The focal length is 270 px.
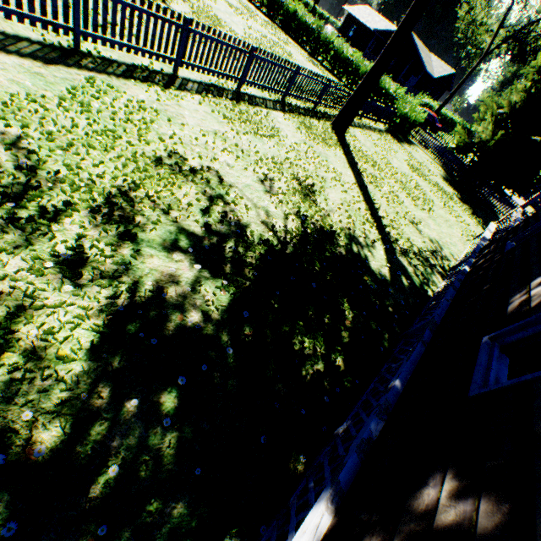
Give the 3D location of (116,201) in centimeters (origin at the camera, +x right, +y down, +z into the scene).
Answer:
(-231, -103, 405)

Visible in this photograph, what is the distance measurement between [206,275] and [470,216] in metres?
16.8

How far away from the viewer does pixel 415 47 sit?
3925cm

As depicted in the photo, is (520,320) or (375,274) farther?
(375,274)

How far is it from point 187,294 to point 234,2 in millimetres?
28264

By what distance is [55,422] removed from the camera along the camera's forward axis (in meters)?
2.38

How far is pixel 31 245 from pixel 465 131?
24.0 m

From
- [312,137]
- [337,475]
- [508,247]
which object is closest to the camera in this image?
[337,475]

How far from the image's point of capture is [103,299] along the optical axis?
319 centimetres

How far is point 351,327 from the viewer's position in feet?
16.1

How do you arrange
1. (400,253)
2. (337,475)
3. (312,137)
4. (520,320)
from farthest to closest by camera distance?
(312,137) → (400,253) → (520,320) → (337,475)

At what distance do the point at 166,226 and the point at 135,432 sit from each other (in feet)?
9.43

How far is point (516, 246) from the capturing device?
543 cm

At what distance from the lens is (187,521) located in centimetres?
239

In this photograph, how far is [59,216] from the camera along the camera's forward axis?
3559mm

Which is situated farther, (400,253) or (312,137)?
(312,137)

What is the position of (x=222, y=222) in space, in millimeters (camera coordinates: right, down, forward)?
(-886, -886, 5020)

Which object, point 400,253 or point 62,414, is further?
point 400,253

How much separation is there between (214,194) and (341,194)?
15.1ft

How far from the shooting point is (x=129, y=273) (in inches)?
140

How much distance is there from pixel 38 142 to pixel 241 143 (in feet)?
14.7

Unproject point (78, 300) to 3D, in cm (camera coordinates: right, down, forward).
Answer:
(-217, 34, 306)

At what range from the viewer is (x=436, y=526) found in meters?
1.38
